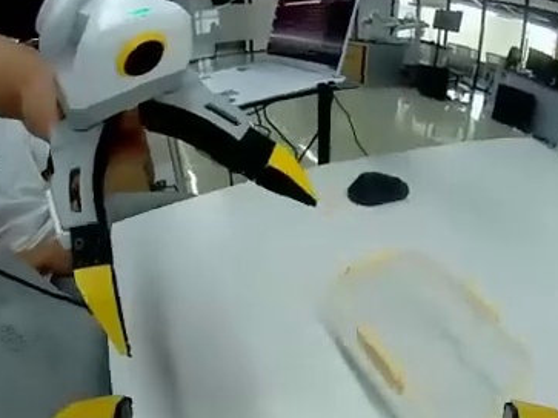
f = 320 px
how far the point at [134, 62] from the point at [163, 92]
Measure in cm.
Estimated: 4.8 centimetres.
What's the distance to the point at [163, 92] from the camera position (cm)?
Somewhere near 19.3 centimetres.
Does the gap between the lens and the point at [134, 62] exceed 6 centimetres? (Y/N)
Y.
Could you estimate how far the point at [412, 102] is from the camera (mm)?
The depth is 4085 millimetres.
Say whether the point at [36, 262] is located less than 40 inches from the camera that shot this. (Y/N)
Y.
